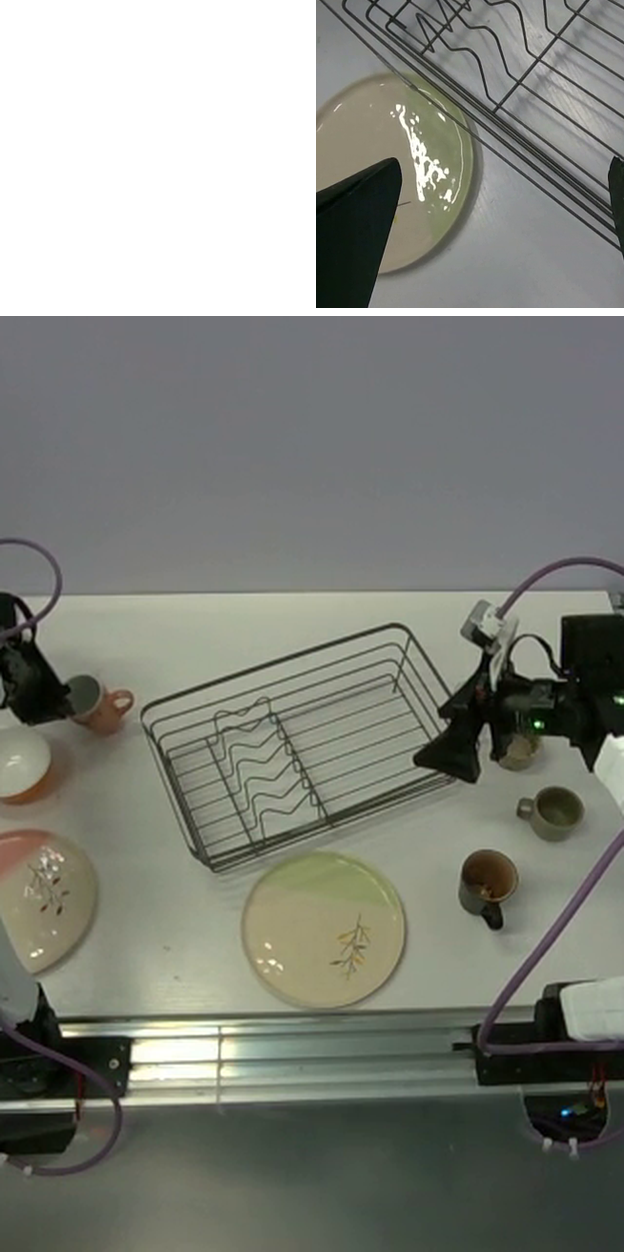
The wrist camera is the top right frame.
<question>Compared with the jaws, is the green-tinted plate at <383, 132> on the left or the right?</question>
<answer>left</answer>
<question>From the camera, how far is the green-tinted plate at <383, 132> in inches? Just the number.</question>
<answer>16.0</answer>
